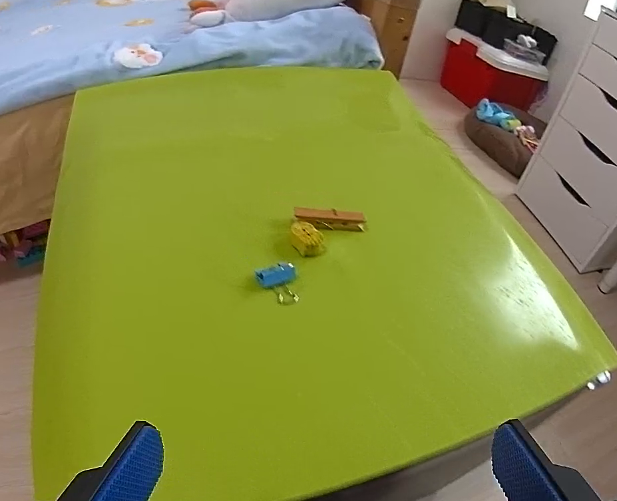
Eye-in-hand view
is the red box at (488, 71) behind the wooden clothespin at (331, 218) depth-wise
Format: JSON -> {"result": true}
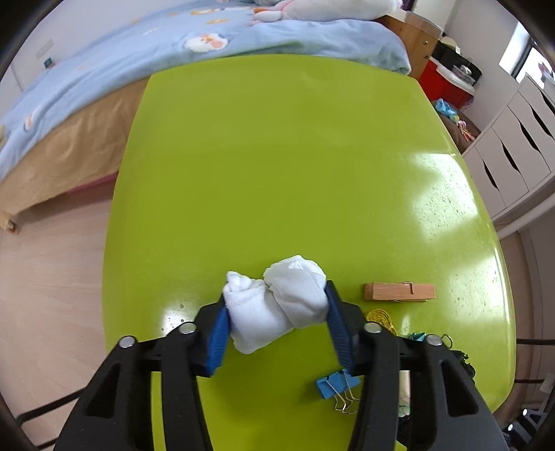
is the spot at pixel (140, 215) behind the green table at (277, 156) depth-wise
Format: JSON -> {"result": false}
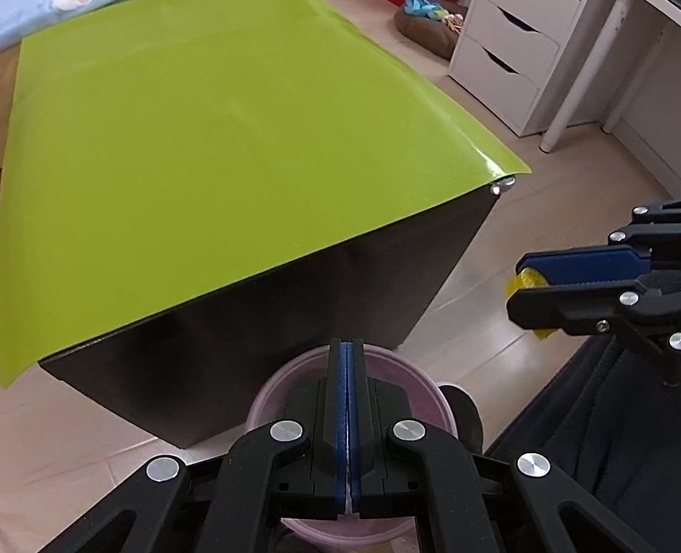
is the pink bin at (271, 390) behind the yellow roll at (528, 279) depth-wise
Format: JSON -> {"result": true}
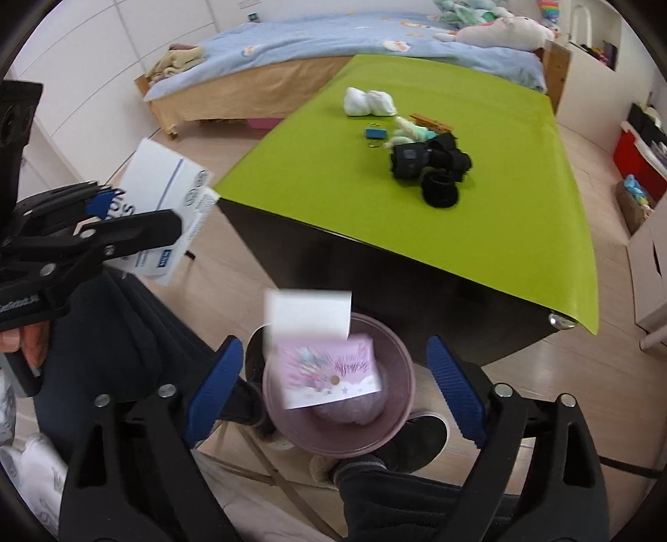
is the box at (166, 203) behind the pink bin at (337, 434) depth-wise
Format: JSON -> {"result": false}
